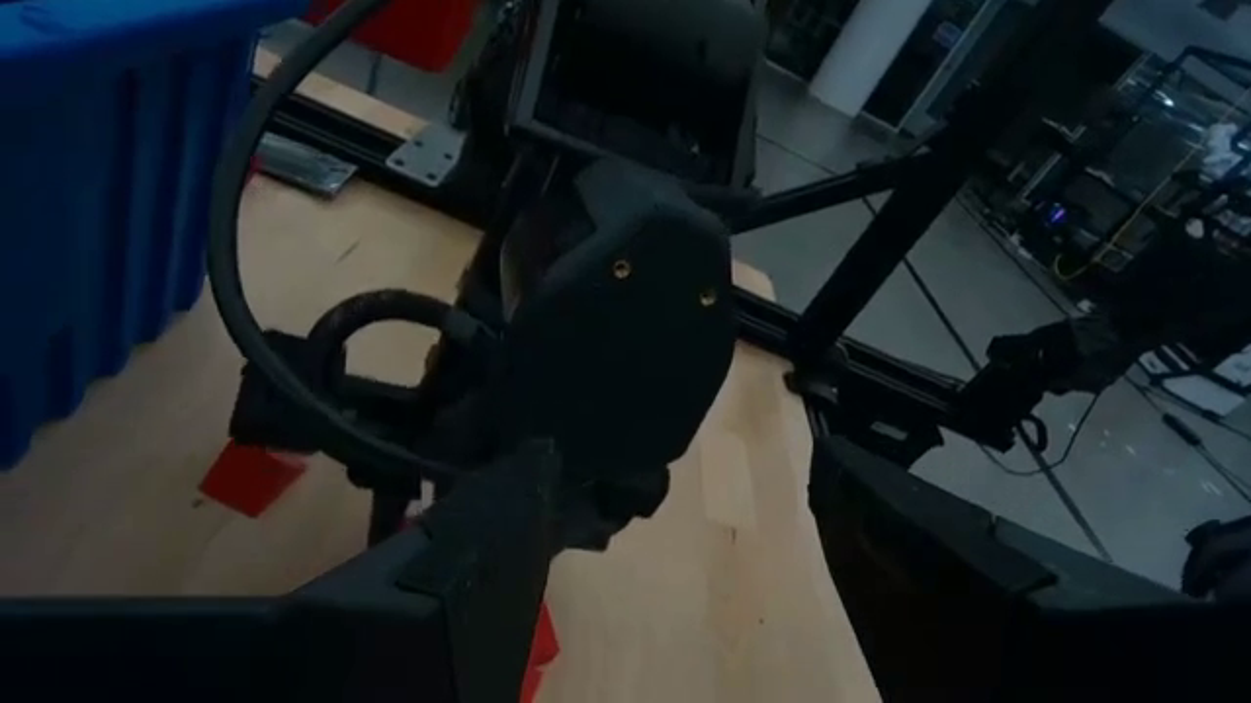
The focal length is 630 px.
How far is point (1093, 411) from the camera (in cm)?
336.9
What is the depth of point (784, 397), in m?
0.60
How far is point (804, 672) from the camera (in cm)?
37.2
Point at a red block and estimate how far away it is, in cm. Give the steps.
Location: (255, 475)
Edges: (216, 460), (283, 492)
Size in the image = sqrt((283 - 216)^2 + (492 - 460)^2) = 74 px
Real size ≈ 3.4 cm
Depth = focal length * real size / size in the image = 630 * 3.4 / 74 = 28.9 cm
